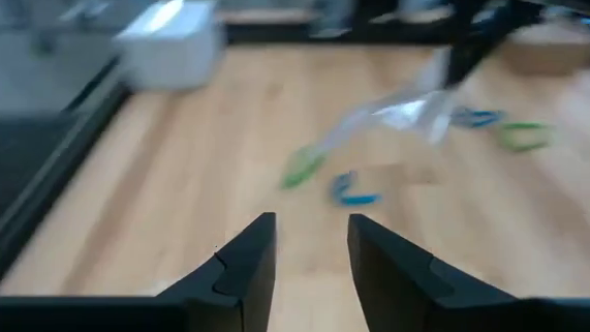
(1) distance from camera to pixel (56, 205) (centimeters)? No need to be exact.
Solution: It's 33 cm away.
(2) Tell me: pixel (69, 244) or pixel (338, 322), which is nearer the camera?
Solution: pixel (338, 322)
(3) Let me know the depth of pixel (550, 89). Measure in centimeters. No need to be exact.
Solution: 51 cm from the camera.
(4) What depth would a depth sensor at the camera report for pixel (115, 171) (centimeters)? No need to be exact.
Solution: It's about 37 cm away.
(5) In the actual world, pixel (533, 76) is how far from pixel (395, 183) (centimeters)? No need to be exact.
Solution: Estimated: 36 cm.
(6) How far do you reckon pixel (338, 322) is from pixel (115, 171) (centimeters)? No need to be exact.
Solution: Somewhere around 29 cm.
(7) Please verify whether the lens is less than 30 cm from pixel (533, 76).
Solution: no
(8) Determine the distance from pixel (69, 244) to pixel (56, 205). Measure in centimeters. No need to be exact.
Solution: Roughly 6 cm in a straight line.
